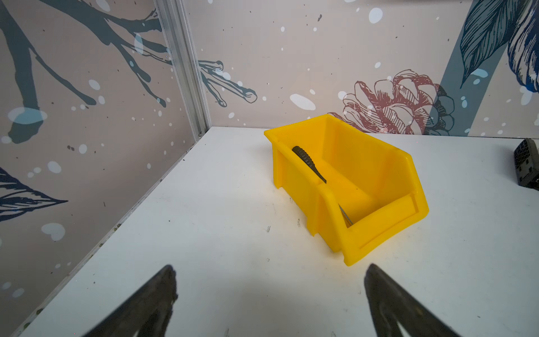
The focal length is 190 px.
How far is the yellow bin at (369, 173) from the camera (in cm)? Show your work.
Actual size ≈ 18.3 cm
Edges: (309, 119), (387, 238)
Size in pixels = sqrt((387 - 309)^2 + (238 - 119)^2) = 142 px
Distance from the camera = focal length * actual size / size in pixels = 190 * 18.3 / 142 = 24.5 cm
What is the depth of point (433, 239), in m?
0.22
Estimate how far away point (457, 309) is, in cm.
16.7
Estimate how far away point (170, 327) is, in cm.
16.9
